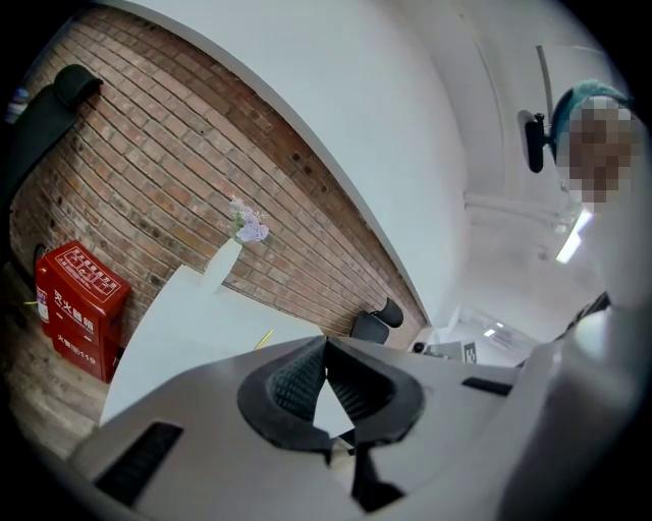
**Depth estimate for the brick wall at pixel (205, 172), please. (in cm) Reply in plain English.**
Roughly 43.6 centimeters.

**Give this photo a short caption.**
Gripper view of a brick-walled room

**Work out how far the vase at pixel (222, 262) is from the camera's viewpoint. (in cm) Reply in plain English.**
The vase at pixel (222, 262) sits about 46.5 centimeters away.

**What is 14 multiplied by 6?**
14 multiplied by 6 is 84.

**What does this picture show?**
A fisheye view past a gripper shows a white table with a vase of pale purple flowers, a brick wall, a red fire extinguisher box, dark chairs and a person whose face is blurred.

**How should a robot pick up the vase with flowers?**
Grip the vase gently, keeping it upright

